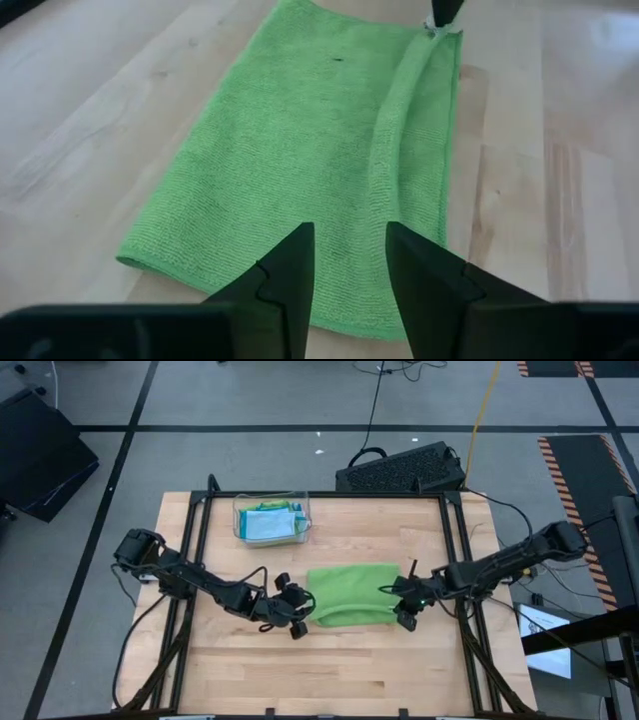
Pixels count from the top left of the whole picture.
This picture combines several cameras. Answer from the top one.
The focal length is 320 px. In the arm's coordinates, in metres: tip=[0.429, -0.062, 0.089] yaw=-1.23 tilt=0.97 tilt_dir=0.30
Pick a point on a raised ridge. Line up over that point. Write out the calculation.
Raised ridge: pixel (394, 130)
Going straight down, the gripper lands at: (332, 308)
Gap right in the image ~ 0.049 m
Gap up in the image ~ 0.128 m
Image right, in the arm's axes = (cos(yaw), sin(yaw)) = (cos(-1.23), sin(-1.23)) = (0.334, -0.942)
Image up, in the arm's axes = (-sin(yaw), cos(yaw)) = (0.942, 0.334)
Move = gap right * image right + gap up * image up = 0.049 * (0.334, -0.942) + 0.128 * (0.942, 0.334) = (0.137, -0.003) m
Goal = tip + move = (0.429, -0.062) + (0.137, -0.003) = (0.566, -0.065) m
Distance to move = sqrt(0.137**2 + (-0.003)**2) = 0.137 m
Lined up before the move (within 0.02 m)? 0.137 >= 0.02, so no
